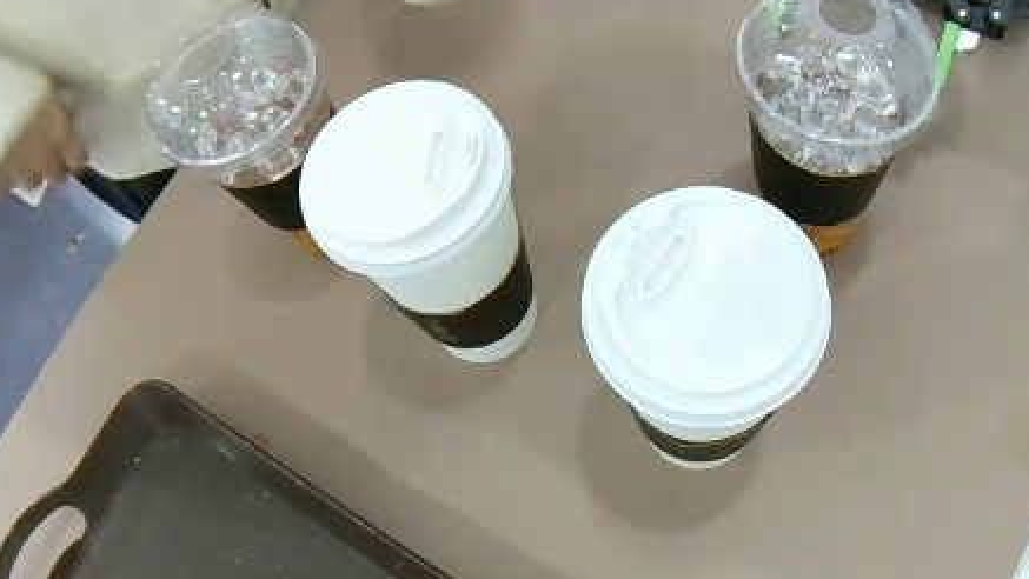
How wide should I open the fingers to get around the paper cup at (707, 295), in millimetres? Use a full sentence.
The real width of the paper cup at (707, 295) is roughly 89 mm.

